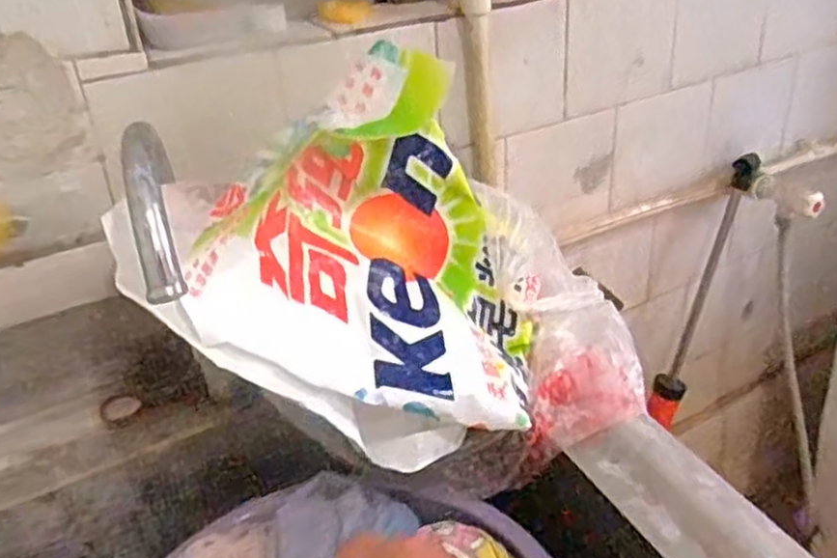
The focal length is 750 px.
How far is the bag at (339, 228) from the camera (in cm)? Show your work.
Edges: (388, 38), (388, 470)
True span ≈ 31.8 cm
Span in pixels = 470 − 38 = 432 px
Distance from the camera = focal length × true span / span in pixels = 750 × 31.8 / 432 = 55.2 cm
